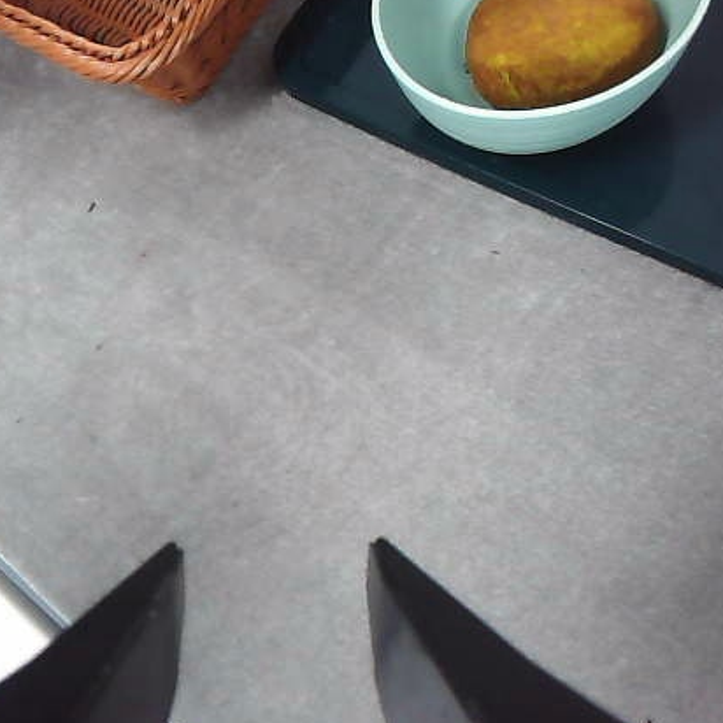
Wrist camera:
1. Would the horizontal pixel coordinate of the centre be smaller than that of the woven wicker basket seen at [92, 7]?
no
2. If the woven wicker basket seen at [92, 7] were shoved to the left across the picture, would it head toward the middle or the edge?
the edge
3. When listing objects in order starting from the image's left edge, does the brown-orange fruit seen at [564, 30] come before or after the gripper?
after
